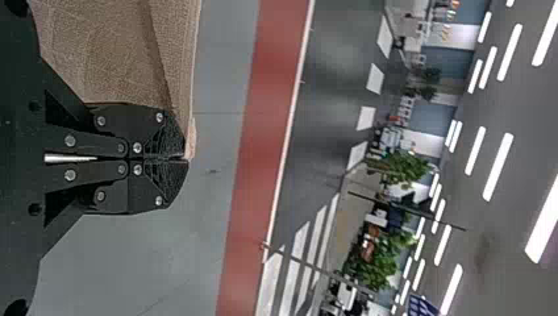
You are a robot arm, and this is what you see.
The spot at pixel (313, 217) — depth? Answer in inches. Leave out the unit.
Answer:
199.1
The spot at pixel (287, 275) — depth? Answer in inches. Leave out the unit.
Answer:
175.6
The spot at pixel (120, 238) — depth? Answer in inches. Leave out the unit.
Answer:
57.7
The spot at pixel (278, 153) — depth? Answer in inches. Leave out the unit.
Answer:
116.7
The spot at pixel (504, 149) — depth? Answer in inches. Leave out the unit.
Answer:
197.1
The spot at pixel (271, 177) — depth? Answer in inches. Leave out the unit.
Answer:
116.4
